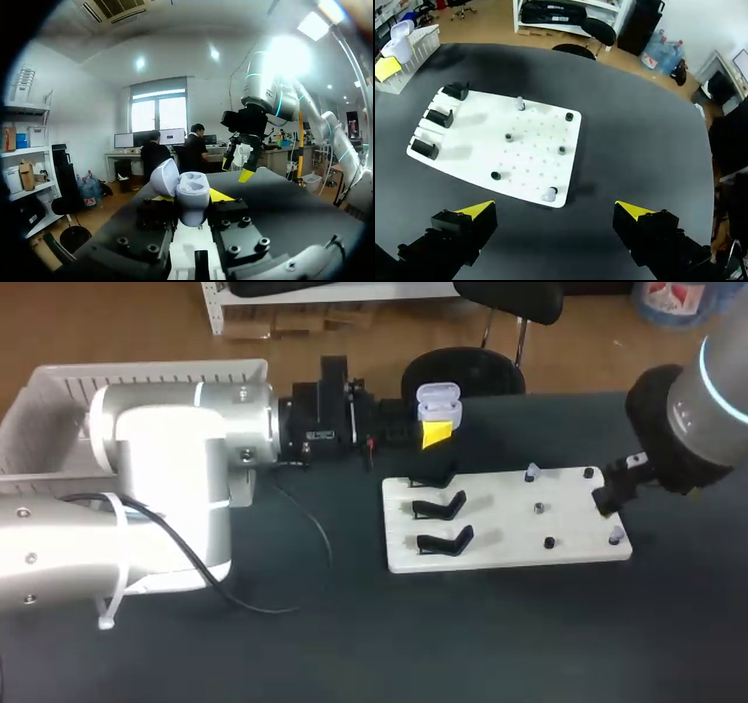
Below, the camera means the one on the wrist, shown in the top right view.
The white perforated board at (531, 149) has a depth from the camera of 236 mm.
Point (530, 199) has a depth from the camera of 206 mm.
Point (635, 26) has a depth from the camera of 1427 mm.
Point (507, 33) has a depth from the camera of 1649 mm.
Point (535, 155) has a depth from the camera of 234 mm.
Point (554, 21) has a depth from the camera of 1521 mm.
